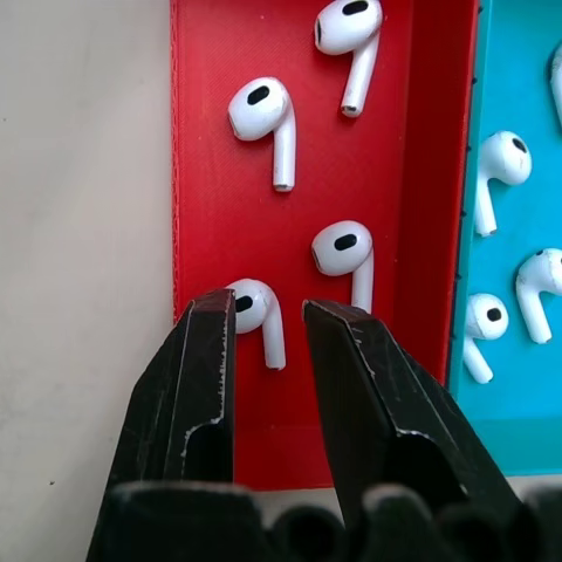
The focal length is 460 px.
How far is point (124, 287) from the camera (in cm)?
13.9
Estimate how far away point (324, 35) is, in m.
0.127
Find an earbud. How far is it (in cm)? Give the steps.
Location: (260, 110)
Opposite edges: (251, 82), (287, 191)
Apparent span = sqrt((287 - 251)^2 + (191 - 82)^2) = 115 px
Real span ≈ 3.1 cm
Depth = focal length * real span / apparent span = 460 * 3.1 / 115 = 12.4 cm
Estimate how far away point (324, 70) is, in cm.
13.5
